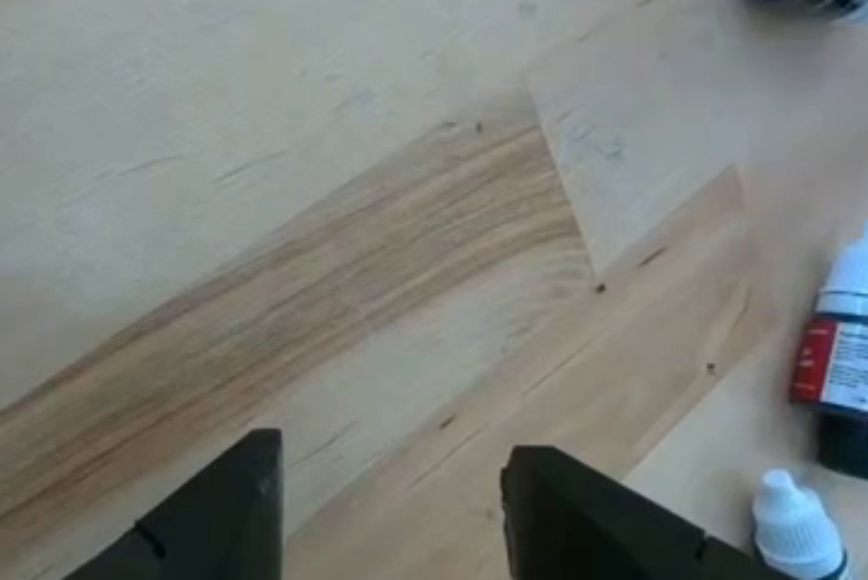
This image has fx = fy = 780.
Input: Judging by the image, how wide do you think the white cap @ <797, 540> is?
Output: 0.017 meters
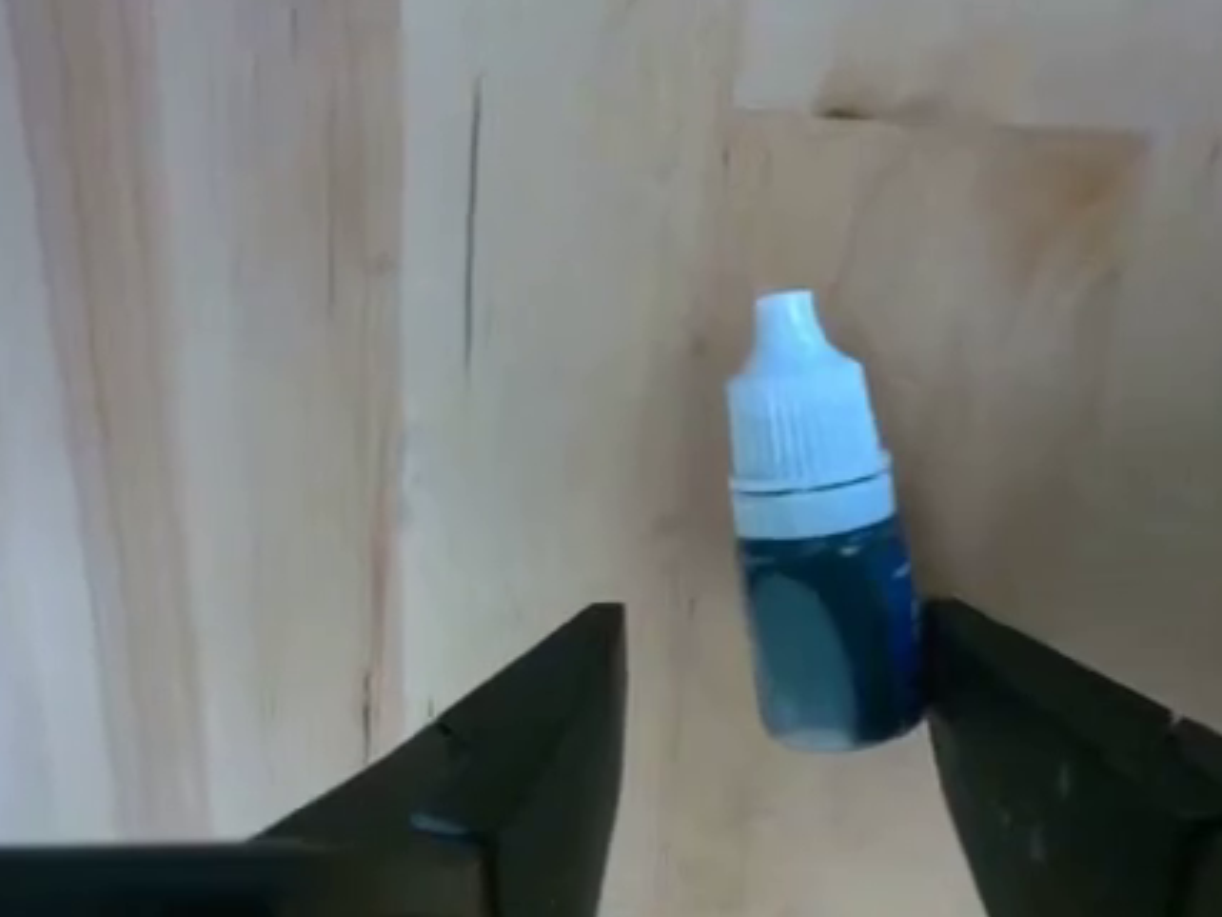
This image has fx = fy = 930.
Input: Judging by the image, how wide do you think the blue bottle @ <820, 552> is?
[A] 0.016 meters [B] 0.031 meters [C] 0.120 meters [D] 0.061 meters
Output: A
